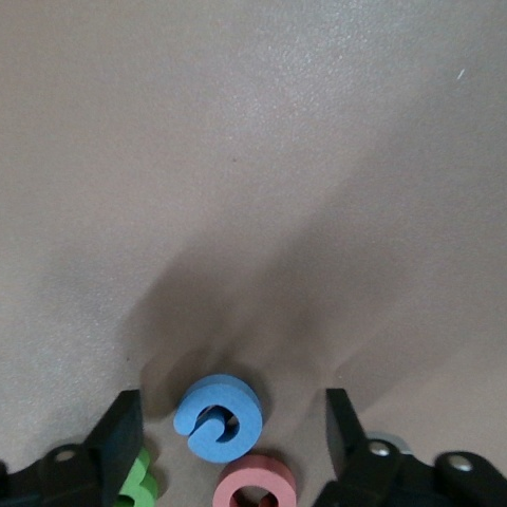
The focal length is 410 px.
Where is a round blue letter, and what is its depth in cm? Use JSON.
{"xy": [220, 417], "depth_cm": 15.6}
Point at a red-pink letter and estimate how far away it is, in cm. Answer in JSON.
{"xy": [255, 483], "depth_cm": 15.8}
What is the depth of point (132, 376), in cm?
15.7
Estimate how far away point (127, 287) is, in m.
0.151
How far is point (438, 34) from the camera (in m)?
0.136
